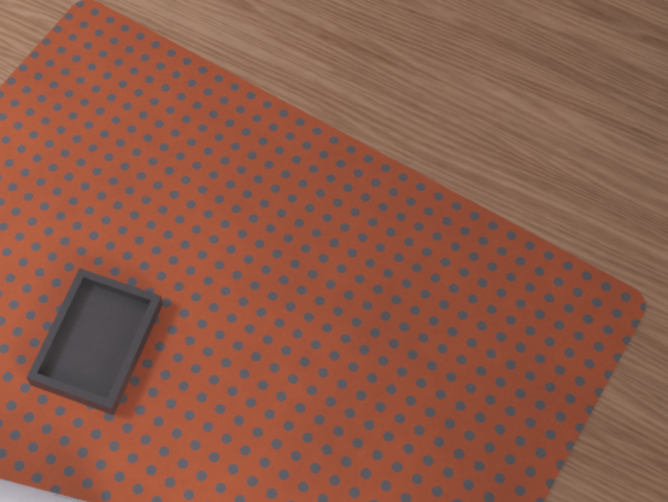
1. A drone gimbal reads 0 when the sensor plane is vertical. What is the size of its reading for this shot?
about 63°
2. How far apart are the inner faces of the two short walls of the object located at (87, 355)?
about 6 cm
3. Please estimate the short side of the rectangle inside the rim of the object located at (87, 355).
about 4 cm
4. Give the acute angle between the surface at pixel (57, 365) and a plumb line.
about 90°
